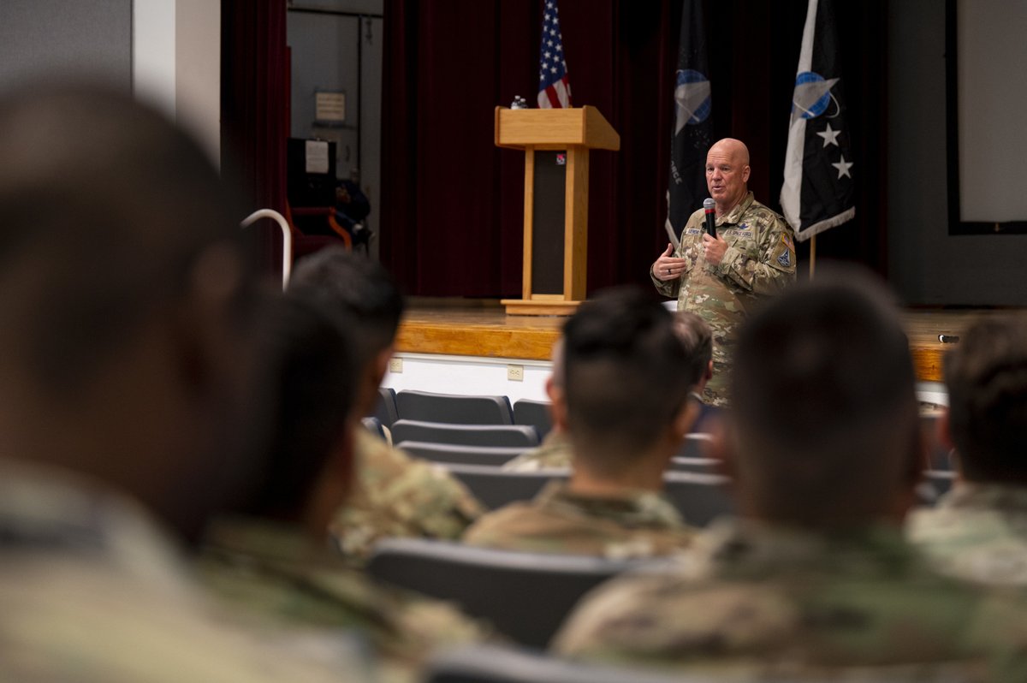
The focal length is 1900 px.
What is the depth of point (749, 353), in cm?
322.3
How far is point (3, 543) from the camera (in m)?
2.48
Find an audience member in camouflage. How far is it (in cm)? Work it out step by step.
Location: (379, 463)
Edge pixels: (339, 247), (410, 534)
Size in the image = √((410 - 339)² + (534 - 247)²) = 296 px
Physical size ≈ 60.8 cm
Distance = focal length · physical size / size in the image = 1900 · 60.8 / 296 = 390.3 cm
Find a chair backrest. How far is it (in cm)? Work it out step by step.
Location: (495, 581)
Edge pixels: (370, 563), (637, 565)
Size in the image = √((637 - 370)² + (565 - 563)²) = 267 px
Physical size ≈ 47.9 cm
Distance = focal length · physical size / size in the image = 1900 · 47.9 / 267 = 340.9 cm
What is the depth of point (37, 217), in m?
2.62
